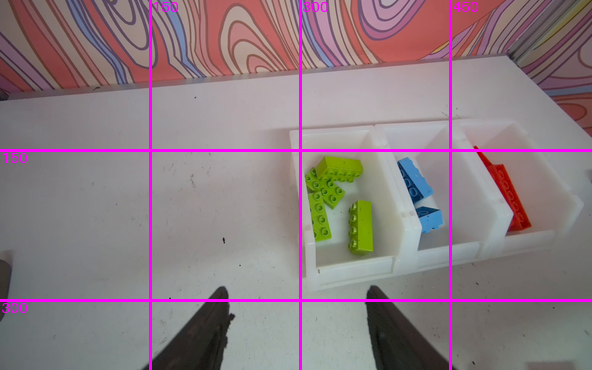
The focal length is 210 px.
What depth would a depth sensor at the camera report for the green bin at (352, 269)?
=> 23.8 centimetres
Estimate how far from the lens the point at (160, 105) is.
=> 37.9 centimetres
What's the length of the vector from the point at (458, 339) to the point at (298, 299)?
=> 20.2 centimetres
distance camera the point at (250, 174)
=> 33.1 centimetres
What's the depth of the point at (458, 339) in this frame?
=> 25.5 centimetres
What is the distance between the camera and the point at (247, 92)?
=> 41.3 centimetres
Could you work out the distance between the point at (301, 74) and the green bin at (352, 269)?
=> 38.4 centimetres
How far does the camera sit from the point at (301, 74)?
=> 45.4 centimetres
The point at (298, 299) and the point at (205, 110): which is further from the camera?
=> the point at (205, 110)
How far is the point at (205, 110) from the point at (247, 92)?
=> 8.7 centimetres
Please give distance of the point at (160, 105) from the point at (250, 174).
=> 21.9 centimetres
